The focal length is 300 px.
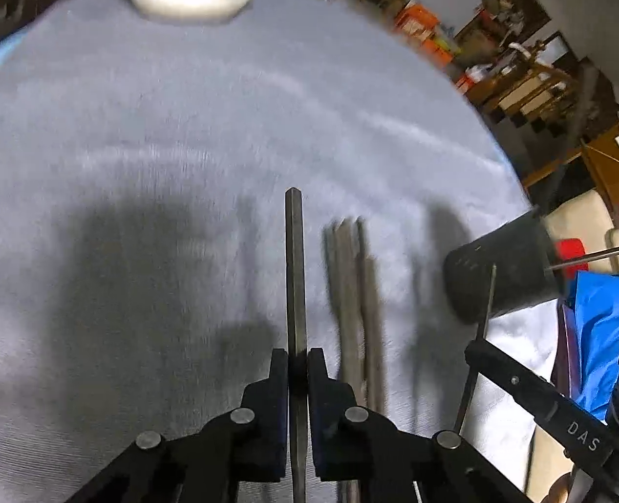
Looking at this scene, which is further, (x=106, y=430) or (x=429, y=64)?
(x=429, y=64)

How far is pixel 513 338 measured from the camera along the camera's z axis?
286mm

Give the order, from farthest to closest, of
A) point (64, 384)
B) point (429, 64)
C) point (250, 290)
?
point (429, 64), point (250, 290), point (64, 384)

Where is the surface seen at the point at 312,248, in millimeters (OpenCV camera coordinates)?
(2, -2, 199)

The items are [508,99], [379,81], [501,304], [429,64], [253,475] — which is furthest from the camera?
[508,99]

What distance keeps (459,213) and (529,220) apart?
129 millimetres

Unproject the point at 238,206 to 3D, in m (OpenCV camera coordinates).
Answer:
(-0.045, -0.029, 0.187)

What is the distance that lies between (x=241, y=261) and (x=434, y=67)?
67.0 cm

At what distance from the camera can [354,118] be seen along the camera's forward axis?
11.31 inches

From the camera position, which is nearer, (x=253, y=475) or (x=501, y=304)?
(x=253, y=475)

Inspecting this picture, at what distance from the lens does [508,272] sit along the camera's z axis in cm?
19.8

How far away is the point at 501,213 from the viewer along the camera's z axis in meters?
0.39

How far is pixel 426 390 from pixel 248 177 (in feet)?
0.67

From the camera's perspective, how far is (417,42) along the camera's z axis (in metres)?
3.01

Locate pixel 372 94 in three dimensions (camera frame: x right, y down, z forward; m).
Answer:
(0.080, -0.197, 0.333)

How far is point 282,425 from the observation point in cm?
7.0

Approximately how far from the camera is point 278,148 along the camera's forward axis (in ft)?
0.73

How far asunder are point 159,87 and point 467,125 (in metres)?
0.51

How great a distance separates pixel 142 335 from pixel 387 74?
0.46m

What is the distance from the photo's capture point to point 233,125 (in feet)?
0.69

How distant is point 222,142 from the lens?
0.20 meters

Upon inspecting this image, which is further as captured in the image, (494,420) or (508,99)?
(508,99)

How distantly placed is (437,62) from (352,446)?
4.10 metres
